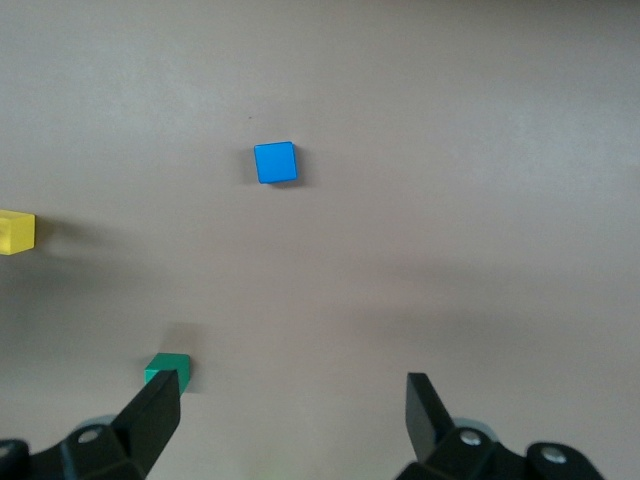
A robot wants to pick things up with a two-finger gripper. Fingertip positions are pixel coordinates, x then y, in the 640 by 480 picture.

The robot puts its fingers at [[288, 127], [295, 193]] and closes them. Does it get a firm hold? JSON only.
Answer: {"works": true}

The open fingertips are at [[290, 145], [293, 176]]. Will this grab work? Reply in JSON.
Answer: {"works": false, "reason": "too_narrow"}

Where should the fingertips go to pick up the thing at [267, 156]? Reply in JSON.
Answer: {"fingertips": [[251, 166], [303, 159]]}

